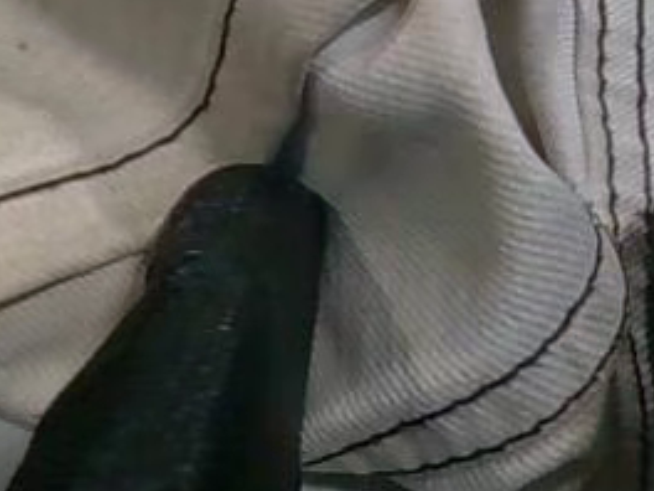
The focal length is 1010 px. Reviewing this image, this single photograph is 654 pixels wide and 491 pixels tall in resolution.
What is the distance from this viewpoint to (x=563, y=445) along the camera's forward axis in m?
0.089

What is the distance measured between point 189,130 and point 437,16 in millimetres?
28

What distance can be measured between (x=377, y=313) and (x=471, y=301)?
10mm

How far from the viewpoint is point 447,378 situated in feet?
0.297

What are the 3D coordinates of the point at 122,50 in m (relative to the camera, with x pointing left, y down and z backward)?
(0.020, -0.019, -0.101)

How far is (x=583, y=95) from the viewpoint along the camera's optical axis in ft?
0.335

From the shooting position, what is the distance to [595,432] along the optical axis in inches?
3.55

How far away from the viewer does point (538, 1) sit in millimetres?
105

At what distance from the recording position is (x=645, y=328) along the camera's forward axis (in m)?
0.091

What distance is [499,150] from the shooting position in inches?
3.36

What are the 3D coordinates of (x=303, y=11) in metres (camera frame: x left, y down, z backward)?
(0.002, -0.020, -0.087)

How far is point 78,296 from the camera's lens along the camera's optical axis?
10.2cm

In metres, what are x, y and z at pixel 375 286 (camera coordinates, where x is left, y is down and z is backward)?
(-0.005, 0.004, -0.095)

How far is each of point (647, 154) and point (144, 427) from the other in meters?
0.061

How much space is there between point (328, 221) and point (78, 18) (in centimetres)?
3.4

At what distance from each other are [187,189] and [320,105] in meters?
0.017

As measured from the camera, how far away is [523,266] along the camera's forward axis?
86 mm
